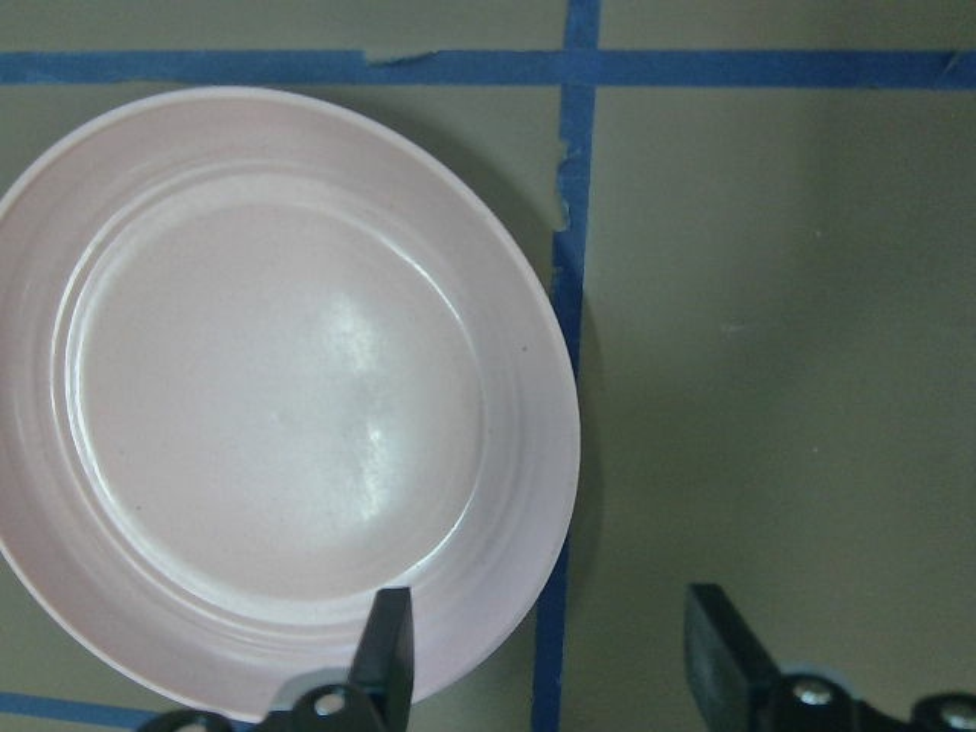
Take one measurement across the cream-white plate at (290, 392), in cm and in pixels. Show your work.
Real span: about 19.2 cm
Edge pixels: (289, 95), (289, 676)
Span in the image = 676 - 95 = 581 px
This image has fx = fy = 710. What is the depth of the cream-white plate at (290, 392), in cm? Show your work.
Depth = focal length * real span / span in the image = 710 * 19.2 / 581 = 23.5 cm
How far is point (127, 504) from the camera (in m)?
0.25
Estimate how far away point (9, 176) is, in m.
0.24
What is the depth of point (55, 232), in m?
0.22
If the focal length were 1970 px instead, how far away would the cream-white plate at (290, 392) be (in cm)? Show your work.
Depth = focal length * real span / span in the image = 1970 * 19.2 / 581 = 65.1 cm
